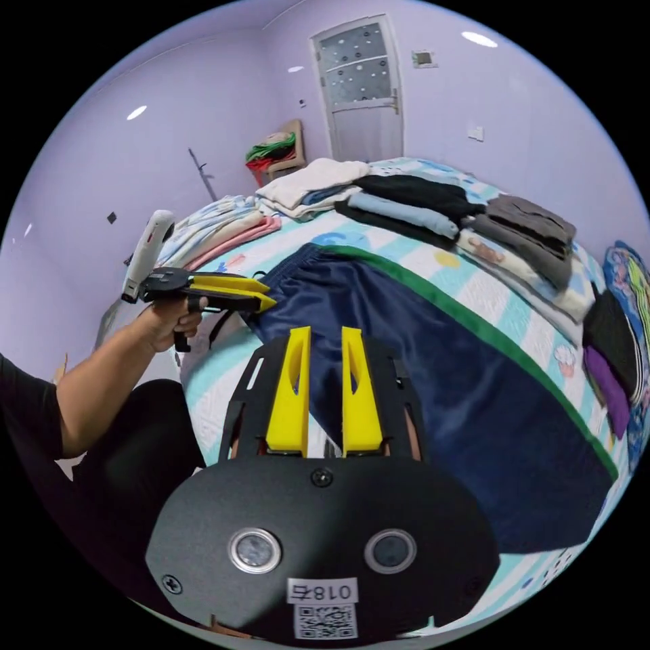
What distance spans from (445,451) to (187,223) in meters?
0.804

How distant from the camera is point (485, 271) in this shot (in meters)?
0.307

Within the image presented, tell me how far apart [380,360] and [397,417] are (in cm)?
3.2

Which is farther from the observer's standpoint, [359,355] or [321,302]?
[321,302]

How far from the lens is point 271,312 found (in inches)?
10.67

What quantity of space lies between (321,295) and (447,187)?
0.479 m

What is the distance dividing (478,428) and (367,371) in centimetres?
18.9

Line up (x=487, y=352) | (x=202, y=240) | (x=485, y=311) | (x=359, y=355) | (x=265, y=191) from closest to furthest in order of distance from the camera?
(x=359, y=355) → (x=487, y=352) → (x=485, y=311) → (x=202, y=240) → (x=265, y=191)

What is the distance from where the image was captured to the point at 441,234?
1.101 feet

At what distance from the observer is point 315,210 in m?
0.469

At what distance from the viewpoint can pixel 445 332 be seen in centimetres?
22.3

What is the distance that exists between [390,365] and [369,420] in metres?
0.032

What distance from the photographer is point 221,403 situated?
0.767ft

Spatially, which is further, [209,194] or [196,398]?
[209,194]

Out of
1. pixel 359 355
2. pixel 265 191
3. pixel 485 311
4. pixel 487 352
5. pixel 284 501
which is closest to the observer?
pixel 284 501

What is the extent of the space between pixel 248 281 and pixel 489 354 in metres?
0.347

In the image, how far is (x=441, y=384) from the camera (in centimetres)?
19.3

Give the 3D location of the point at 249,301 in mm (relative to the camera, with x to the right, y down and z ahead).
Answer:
(-96, -39, 235)

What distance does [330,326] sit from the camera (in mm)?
247

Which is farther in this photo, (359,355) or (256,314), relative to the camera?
(256,314)

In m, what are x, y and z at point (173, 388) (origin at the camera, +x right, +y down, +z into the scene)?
(-0.271, 0.102, 0.275)

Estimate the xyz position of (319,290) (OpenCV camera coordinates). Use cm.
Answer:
(-0.7, -6.0, 28.0)

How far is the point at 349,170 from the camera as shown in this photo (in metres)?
0.491
